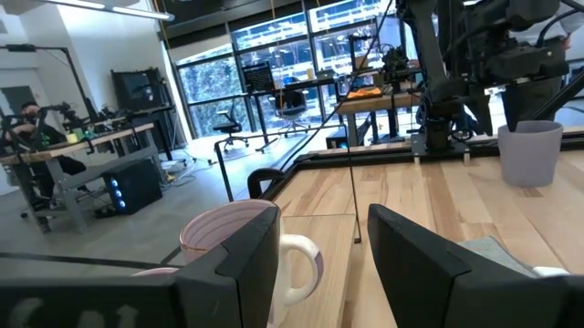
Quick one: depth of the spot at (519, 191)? That's 46.1 cm.
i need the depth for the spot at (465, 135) It's roughly 60.5 cm from the lens.
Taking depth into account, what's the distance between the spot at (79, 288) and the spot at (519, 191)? ~57.2 cm
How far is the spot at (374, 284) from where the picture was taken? That's 31.8 cm.
